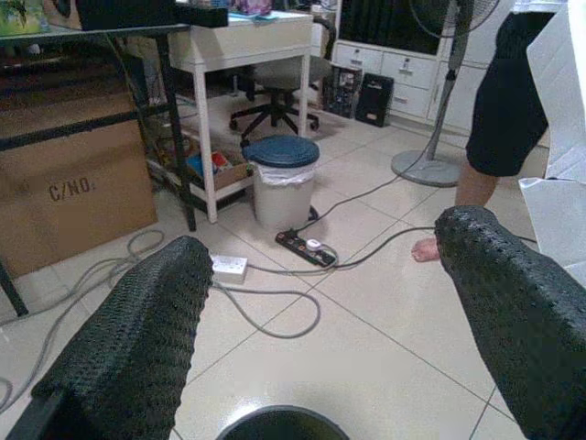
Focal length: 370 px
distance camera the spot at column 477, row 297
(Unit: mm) 81 millimetres.
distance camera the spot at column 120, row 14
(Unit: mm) 960 millimetres.
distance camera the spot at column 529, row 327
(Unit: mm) 65 millimetres.
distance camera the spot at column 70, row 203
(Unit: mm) 1178 millimetres.
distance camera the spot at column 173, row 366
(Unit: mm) 76 millimetres.
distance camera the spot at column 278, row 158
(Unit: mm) 1270 millimetres.
